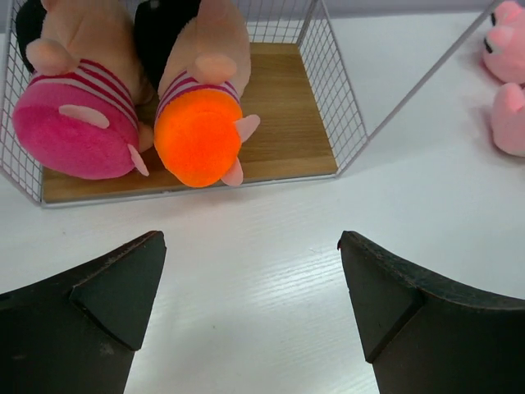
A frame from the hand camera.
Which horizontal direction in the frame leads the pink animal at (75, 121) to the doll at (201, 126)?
right

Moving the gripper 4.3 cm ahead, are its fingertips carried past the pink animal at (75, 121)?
no

